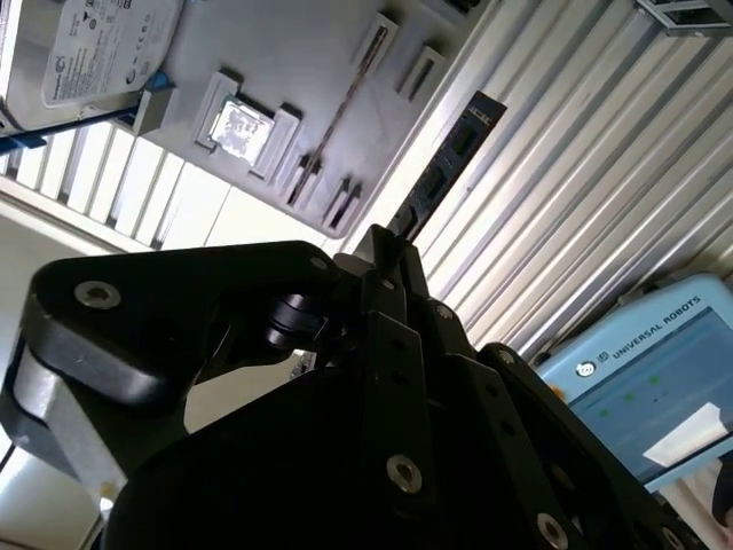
Q1. Which one is less deep in the scene, the ram at (449, 162) or point (444, 79)?
A1. The ram at (449, 162).

Q2. Which one is less deep in the scene, point (173, 288) or point (147, 195)?
A2. Point (173, 288).

Q3. Which one is less deep in the scene, point (227, 321) or point (707, 196)?
A3. Point (227, 321).

Q4. Which one is less deep in the scene, point (80, 267) or point (504, 189)?
A4. Point (80, 267).

